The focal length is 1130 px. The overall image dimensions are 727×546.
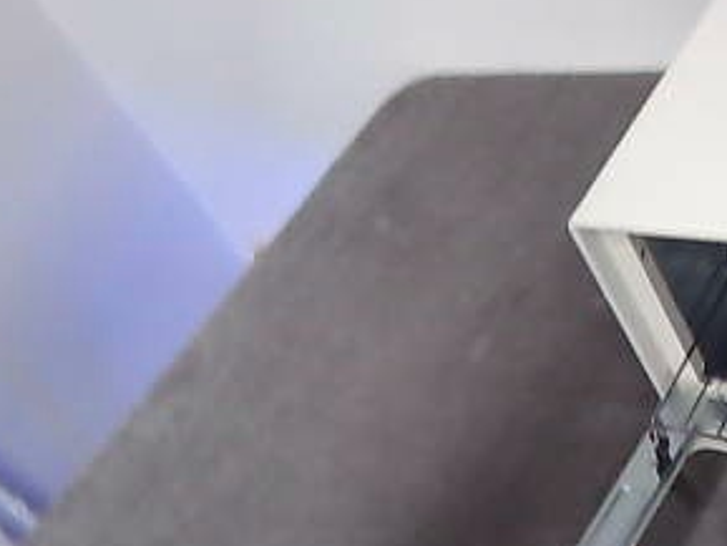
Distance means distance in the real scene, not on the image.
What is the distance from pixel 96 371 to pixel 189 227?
260 mm

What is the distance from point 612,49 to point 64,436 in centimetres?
104.1

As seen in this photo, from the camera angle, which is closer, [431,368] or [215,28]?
[431,368]

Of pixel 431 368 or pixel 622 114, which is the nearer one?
pixel 431 368

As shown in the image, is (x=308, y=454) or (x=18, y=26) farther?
(x=18, y=26)

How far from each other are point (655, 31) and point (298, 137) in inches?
22.69

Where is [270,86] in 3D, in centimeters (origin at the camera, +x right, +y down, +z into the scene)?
(-11.2, -22.5, 142.0)

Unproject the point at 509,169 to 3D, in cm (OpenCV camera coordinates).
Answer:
(13.2, -9.3, 103.1)

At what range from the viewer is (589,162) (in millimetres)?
983

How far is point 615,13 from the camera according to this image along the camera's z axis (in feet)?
3.329

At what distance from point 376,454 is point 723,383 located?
0.933ft

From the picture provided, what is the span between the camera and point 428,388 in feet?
2.886

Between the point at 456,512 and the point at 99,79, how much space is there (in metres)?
1.055

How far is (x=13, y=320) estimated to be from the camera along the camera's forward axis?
1.618 m

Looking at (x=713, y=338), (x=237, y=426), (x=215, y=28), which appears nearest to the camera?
(x=713, y=338)

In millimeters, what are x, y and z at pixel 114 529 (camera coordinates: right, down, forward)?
(-208, 215, 946)

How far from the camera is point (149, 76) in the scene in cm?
156.2

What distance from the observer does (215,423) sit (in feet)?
3.212

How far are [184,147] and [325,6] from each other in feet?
1.560

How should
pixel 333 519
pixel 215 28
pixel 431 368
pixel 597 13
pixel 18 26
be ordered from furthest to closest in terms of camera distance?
pixel 18 26 → pixel 215 28 → pixel 597 13 → pixel 431 368 → pixel 333 519

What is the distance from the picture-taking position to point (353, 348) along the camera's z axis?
96.1 centimetres

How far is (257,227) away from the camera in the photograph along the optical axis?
5.660 ft

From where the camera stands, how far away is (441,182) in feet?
3.507
